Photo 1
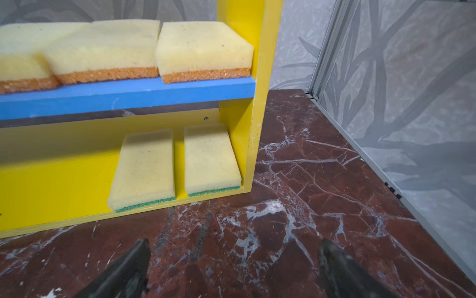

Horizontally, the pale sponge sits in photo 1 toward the left.
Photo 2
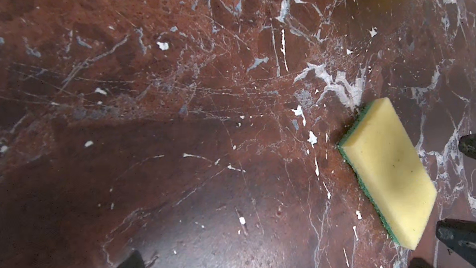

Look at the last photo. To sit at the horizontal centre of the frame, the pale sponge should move left.
